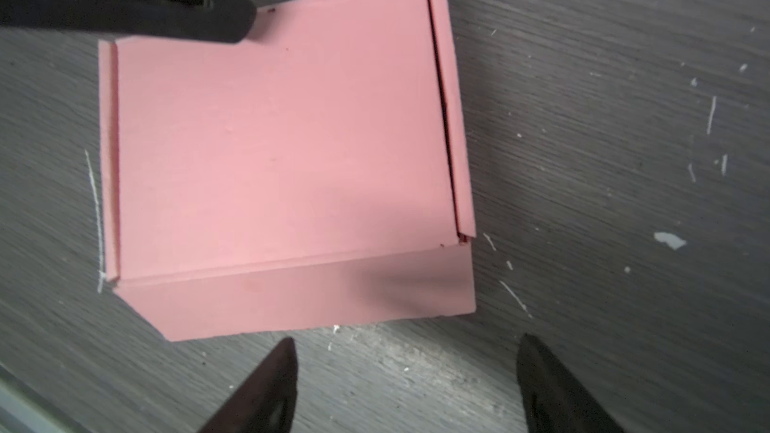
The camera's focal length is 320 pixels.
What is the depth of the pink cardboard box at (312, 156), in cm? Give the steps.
Physical span ≈ 14.7 cm
Endpoints: (102, 180), (464, 139)
Span in pixels = √((464 - 102)² + (180 - 139)²) = 364 px
Distance from the camera = focal length · physical span / span in pixels = 320 · 14.7 / 364 = 12.9 cm
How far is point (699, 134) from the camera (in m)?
0.142
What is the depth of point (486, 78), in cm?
15.9
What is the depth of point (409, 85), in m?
0.118
